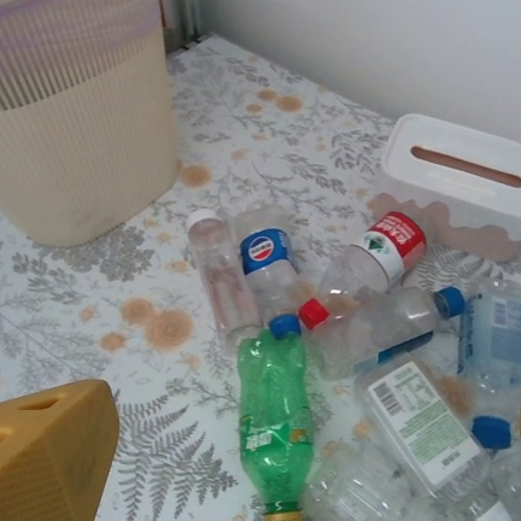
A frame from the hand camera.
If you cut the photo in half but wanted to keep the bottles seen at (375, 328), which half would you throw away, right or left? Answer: Left.
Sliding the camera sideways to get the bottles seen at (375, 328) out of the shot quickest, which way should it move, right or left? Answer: Left.
